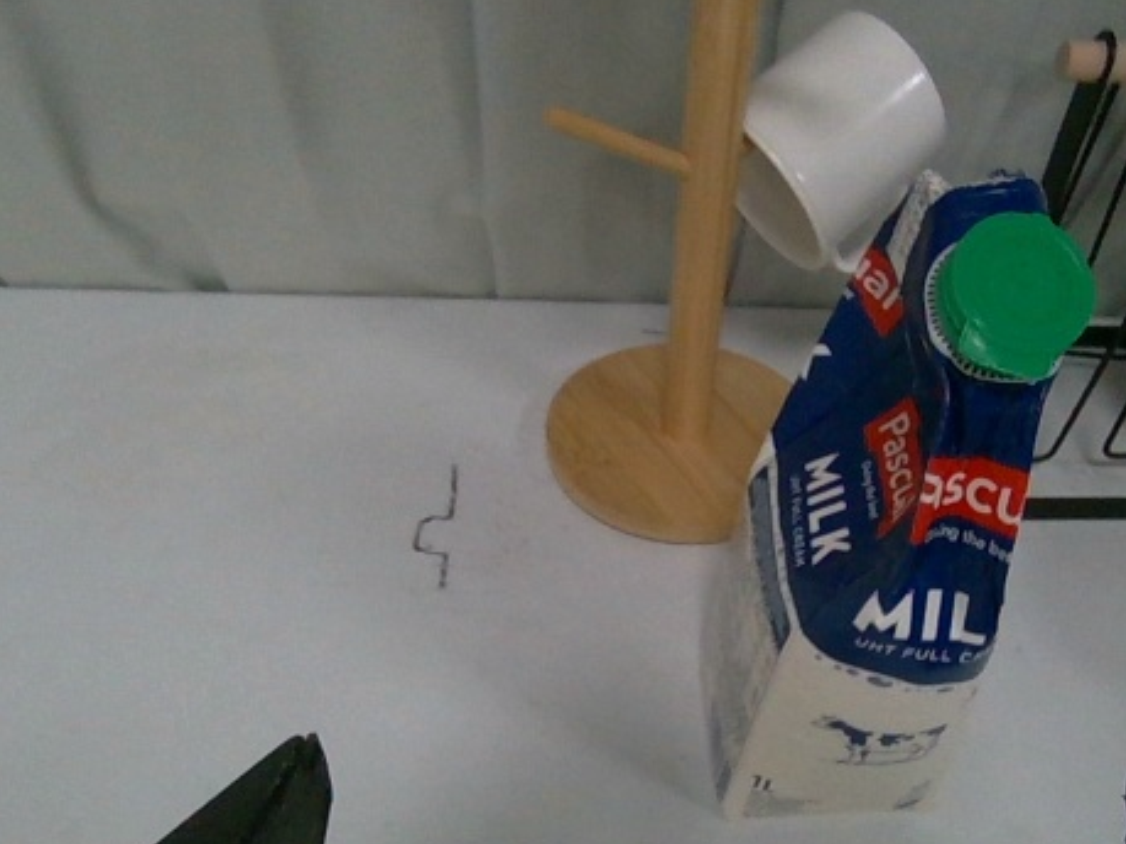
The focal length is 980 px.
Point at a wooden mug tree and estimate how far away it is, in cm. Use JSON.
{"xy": [656, 428], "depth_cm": 43.8}
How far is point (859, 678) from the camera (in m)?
0.238
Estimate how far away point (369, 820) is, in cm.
32.5
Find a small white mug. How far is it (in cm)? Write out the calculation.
Position in the image: (847, 121)
Edges: (764, 233), (899, 37)
Size in pixels = sqrt((899 - 764)^2 + (233 - 37)^2) = 238 px
Real size ≈ 8.4 cm
Distance = focal length * real size / size in pixels = 980 * 8.4 / 238 = 34.6 cm
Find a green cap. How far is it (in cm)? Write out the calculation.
Position in the image: (1016, 285)
Edges: (957, 248), (1070, 342)
Size in pixels = sqrt((1070 - 957)^2 + (342 - 248)^2) = 147 px
Real size ≈ 2.8 cm
Distance = focal length * real size / size in pixels = 980 * 2.8 / 147 = 18.7 cm
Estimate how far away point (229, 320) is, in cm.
51.0
